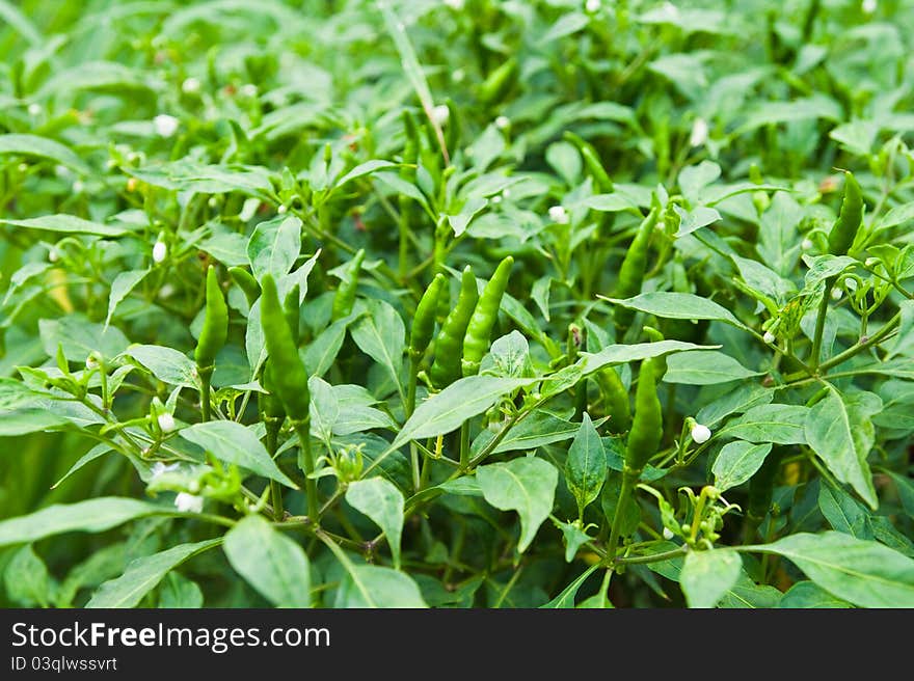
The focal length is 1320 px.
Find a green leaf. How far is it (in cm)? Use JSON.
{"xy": [678, 306], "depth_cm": 42.1}
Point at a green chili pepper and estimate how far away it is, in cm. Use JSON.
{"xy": [283, 355], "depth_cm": 37.6}
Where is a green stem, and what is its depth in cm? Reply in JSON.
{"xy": [307, 467], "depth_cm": 39.2}
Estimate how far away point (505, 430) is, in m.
0.41
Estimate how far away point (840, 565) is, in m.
0.37
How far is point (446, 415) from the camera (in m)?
0.39
